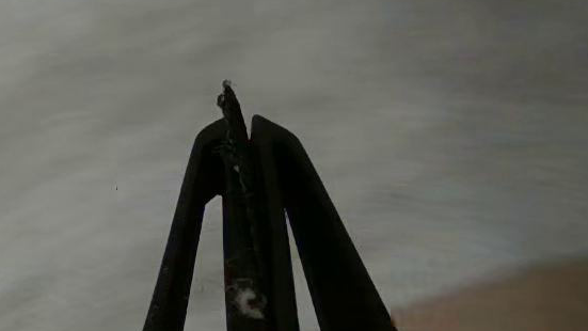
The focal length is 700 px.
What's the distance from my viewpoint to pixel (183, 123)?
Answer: about 12.0 in
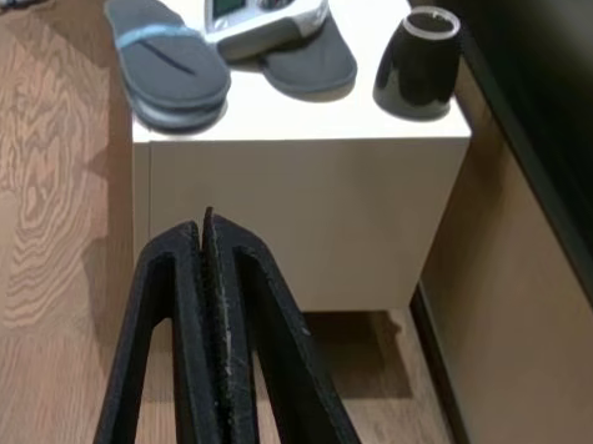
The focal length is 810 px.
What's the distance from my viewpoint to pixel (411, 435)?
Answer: about 44.7 in
